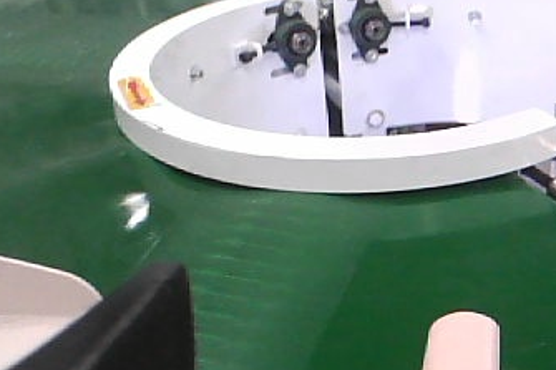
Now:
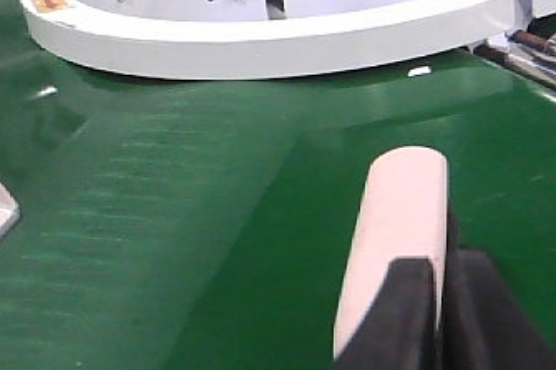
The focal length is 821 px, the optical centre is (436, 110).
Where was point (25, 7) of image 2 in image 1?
[116, 99]
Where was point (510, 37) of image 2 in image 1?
[555, 158]
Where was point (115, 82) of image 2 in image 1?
[195, 182]
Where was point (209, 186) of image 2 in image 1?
[281, 308]
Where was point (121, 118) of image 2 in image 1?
[202, 225]
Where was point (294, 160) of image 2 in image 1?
[356, 286]
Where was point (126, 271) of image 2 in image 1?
out of view
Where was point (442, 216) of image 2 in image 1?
out of view
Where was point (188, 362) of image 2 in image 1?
out of view
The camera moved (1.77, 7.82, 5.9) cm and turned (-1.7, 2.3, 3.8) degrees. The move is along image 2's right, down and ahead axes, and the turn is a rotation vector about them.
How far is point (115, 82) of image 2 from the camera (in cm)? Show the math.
Same point in image 1: (195, 182)
Lens distortion: small
Without the rotation = (195, 182) rotated by (1.7, -2.3, -3.8) degrees = (164, 175)
Disparity in y = 175 - 82 = 93 px
Pixels from centre = 175 - 110 = 65 px
Depth = (focal length * move down - pixels from centre * move ahead) / disparity = (821 * 7.82 - 65 * 5.9) / 93 = (6420.22 - 383.5) / 93 = 6036.72 / 93 = 64.9 cm
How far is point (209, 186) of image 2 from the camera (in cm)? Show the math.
Same point in image 1: (281, 308)
Lens distortion: small
Without the rotation = (281, 308) rotated by (1.7, -2.3, -3.8) degrees = (261, 295)
Disparity in y = 295 - 186 = 109 px
Pixels from centre = 295 - 110 = 185 px
Depth = (focal length * move down - pixels from centre * move ahead) / disparity = (821 * 7.82 - 185 * 5.9) / 109 = (6420.22 - 1091.5) / 109 = 5328.72 / 109 = 48.9 cm
